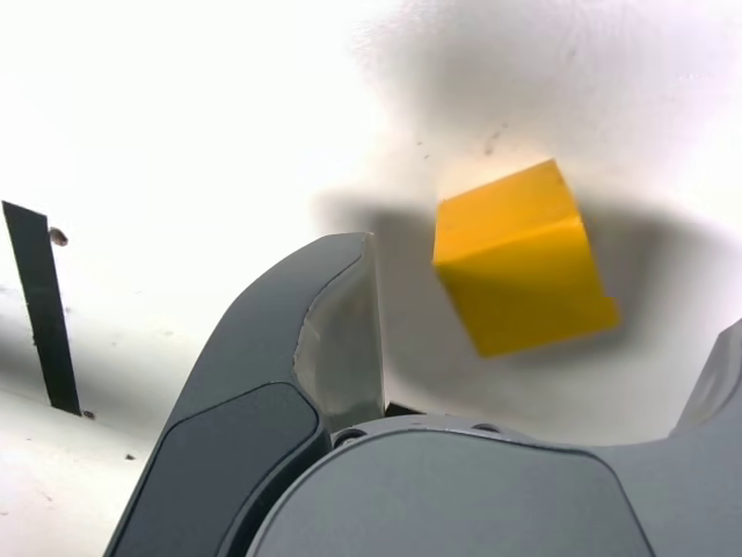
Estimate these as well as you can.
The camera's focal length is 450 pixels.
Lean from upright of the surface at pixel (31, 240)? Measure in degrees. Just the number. 90
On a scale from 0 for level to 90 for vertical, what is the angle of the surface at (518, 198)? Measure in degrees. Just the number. 89
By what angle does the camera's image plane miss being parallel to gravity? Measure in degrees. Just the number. 54
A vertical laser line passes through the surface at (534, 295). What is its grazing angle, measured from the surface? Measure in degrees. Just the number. 88
